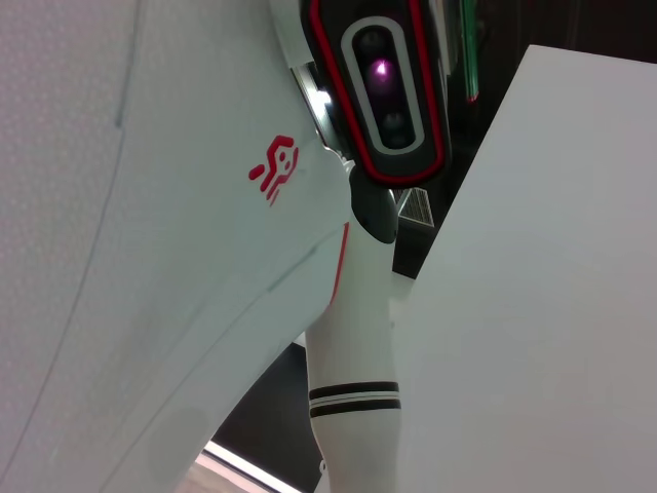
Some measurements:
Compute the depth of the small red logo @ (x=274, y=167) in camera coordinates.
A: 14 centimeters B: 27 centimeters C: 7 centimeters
B
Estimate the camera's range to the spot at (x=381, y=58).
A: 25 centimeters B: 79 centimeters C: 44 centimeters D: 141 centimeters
A
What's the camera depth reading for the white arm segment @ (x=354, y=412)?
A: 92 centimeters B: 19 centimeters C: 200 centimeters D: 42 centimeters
D
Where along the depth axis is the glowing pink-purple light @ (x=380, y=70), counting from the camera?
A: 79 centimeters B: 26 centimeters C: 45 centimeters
B
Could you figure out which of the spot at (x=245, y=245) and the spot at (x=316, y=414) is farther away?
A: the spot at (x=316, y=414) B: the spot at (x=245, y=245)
A
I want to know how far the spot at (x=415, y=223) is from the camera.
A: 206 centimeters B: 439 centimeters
B
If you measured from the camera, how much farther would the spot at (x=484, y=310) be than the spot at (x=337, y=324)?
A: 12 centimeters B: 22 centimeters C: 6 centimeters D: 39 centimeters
D
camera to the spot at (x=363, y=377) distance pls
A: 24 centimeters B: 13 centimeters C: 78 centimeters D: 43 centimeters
D
